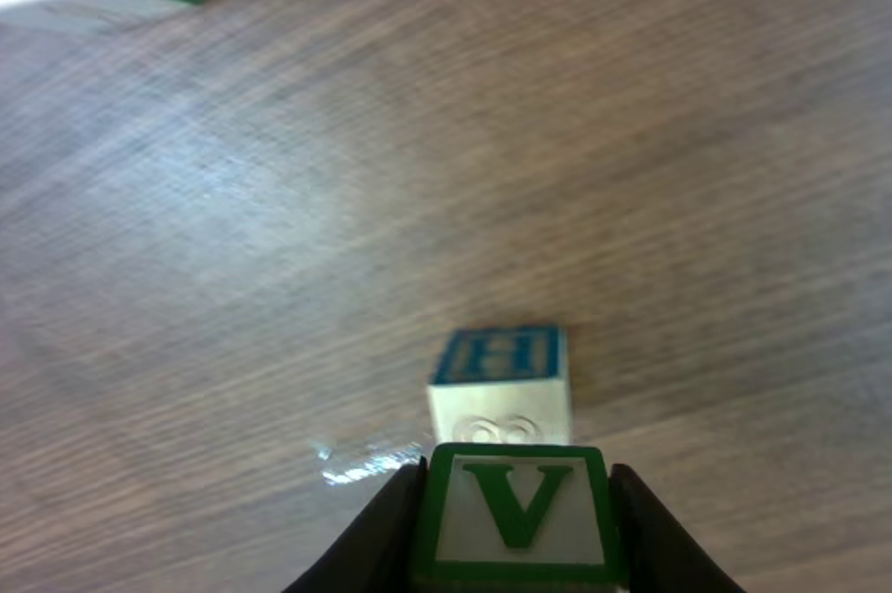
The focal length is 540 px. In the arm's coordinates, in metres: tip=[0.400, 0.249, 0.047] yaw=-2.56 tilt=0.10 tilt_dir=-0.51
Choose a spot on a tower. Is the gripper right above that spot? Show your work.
Tower: pixel (498, 380)
Where the gripper would land: (522, 415)
Gap right in the picture ≈ -0.005 m
Gap up in the picture ≈ 0.008 m
Picture right, in the arm's axes = (cos(yaw), sin(yaw)) = (cos(-2.56), sin(-2.56)) = (-0.836, -0.549)
Picture up, in the arm's axes = (-sin(yaw), cos(yaw)) = (0.549, -0.836)
Move = gap right * picture right + gap up * picture up = -0.005 * (-0.836, -0.549) + 0.008 * (0.549, -0.836) = (0.009, -0.004) m
Goal = tip + move = (0.400, 0.249) + (0.009, -0.004) = (0.409, 0.245) m
Distance to move = sqrt(0.009^2 + (-0.004)^2) = 0.010 m
Lined up (within 0.02 m)? 0.010 < 0.02, so yes
